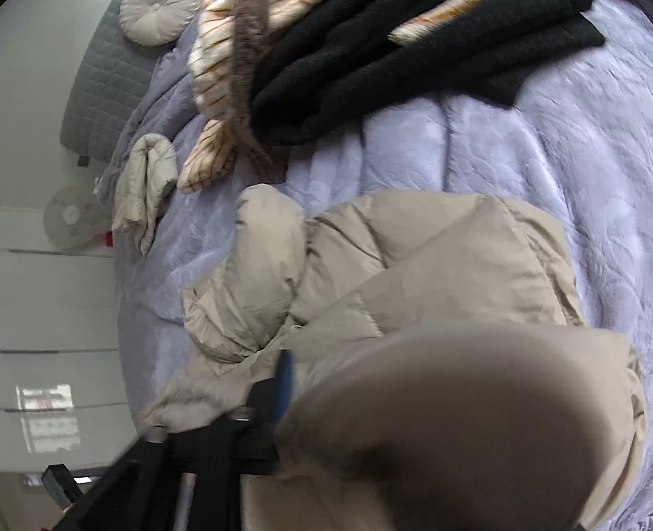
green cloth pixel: Not visible
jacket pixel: (418, 259)
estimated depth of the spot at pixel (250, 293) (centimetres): 22
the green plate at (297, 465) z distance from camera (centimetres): Not in this picture
